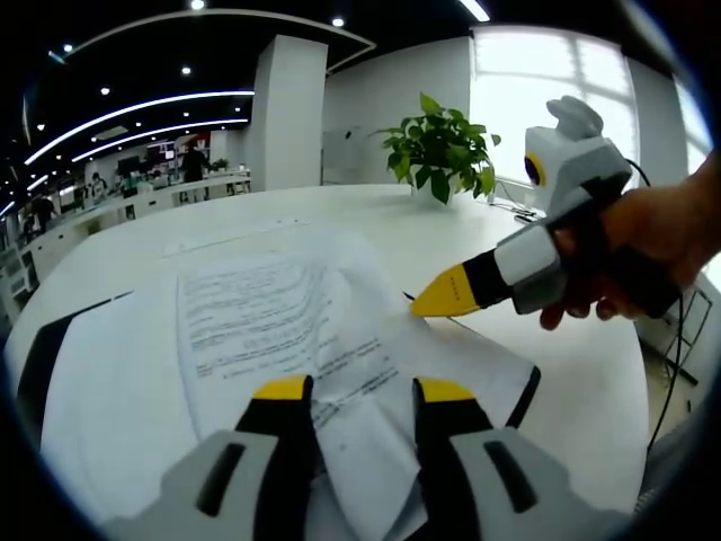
**Question:** which is deeper the point at [486, 375] or the rumpled page at [283, 315]
Answer in a sentence.
**Answer:** Of the point at [486, 375] and the rumpled page at [283, 315], the one sitting further away is the rumpled page at [283, 315].

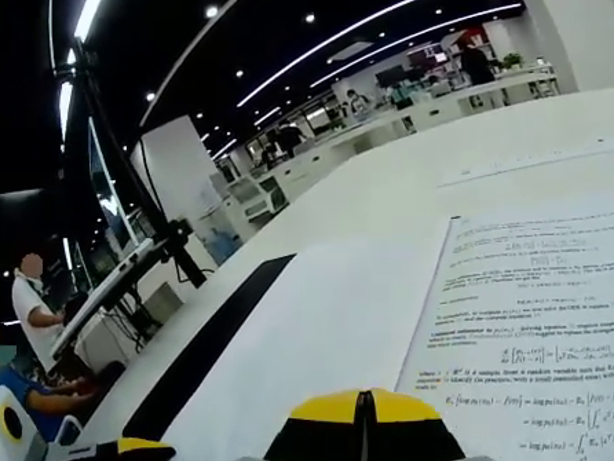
**Question:** which is deeper the point at [427, 50] or the page at [567, 344]
Answer in a sentence.
**Answer:** Of the point at [427, 50] and the page at [567, 344], the one sitting further away is the point at [427, 50].

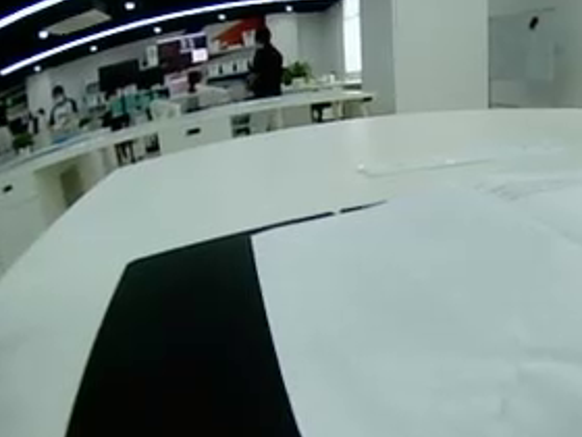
**Question:** which is deeper the point at [173, 67] or the point at [572, 275]
Answer in a sentence.
**Answer:** Of the point at [173, 67] and the point at [572, 275], the one sitting further away is the point at [173, 67].

